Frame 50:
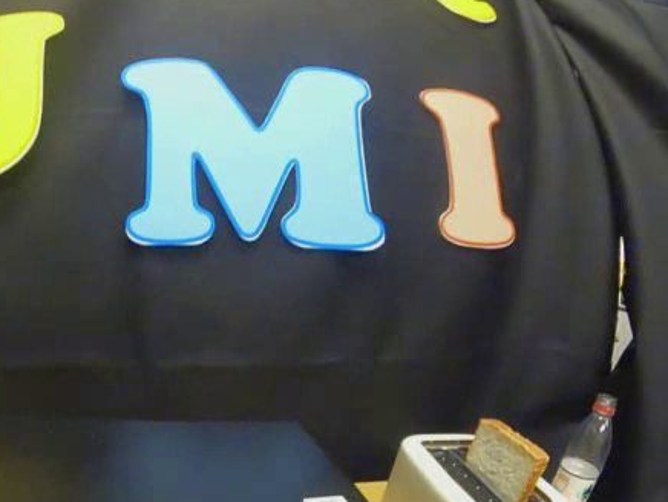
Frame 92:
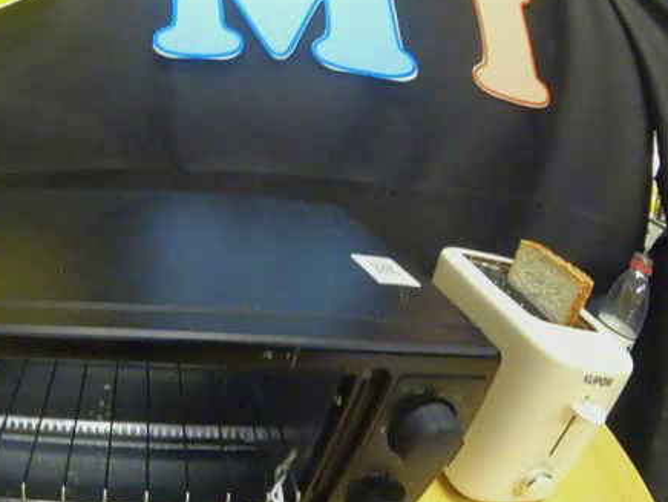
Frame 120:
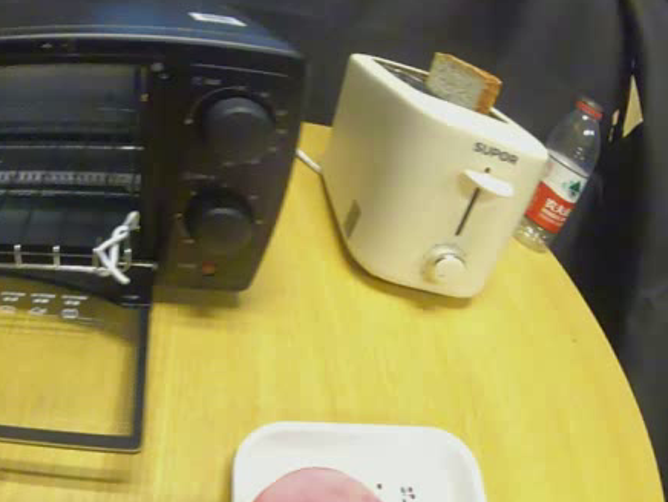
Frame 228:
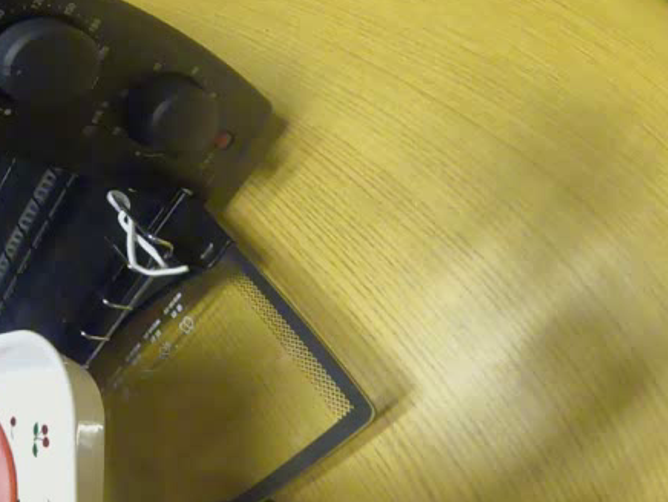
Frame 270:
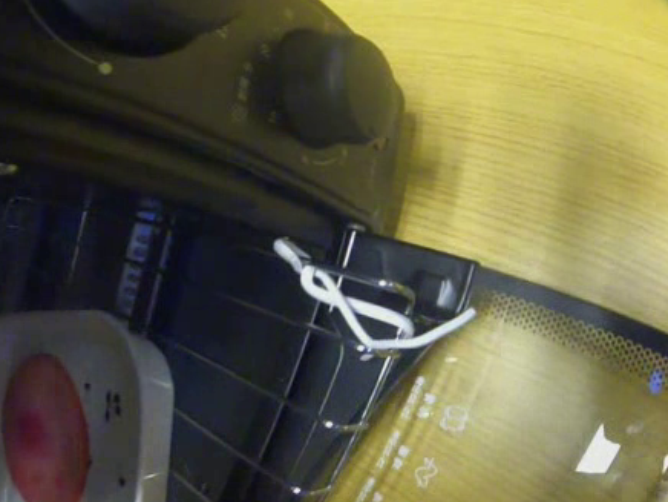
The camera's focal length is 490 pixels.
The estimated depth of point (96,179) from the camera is 9.2 cm.
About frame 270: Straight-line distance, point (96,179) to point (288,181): 5.5 cm.
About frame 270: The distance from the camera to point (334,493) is 17.1 cm.
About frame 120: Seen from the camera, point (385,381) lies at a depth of 32.0 cm.
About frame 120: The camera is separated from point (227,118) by 23.2 cm.
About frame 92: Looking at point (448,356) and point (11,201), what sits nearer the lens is point (448,356).
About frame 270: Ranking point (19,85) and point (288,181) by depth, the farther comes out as point (288,181).
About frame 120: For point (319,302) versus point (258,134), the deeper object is point (319,302).
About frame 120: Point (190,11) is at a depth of 29.7 cm.
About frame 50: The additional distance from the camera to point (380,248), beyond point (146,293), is 15.2 cm.
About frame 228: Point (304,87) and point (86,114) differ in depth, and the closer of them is point (86,114).
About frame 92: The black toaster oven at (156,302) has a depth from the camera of 19.3 cm.
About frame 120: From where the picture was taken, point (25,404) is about 20.3 cm away.
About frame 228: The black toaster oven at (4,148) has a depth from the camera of 15.1 cm.
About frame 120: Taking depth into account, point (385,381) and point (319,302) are 8.7 cm apart.
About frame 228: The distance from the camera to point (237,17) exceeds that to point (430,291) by 10.1 cm.
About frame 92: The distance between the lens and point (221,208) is 35.8 cm.
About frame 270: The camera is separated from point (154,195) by 10.6 cm.
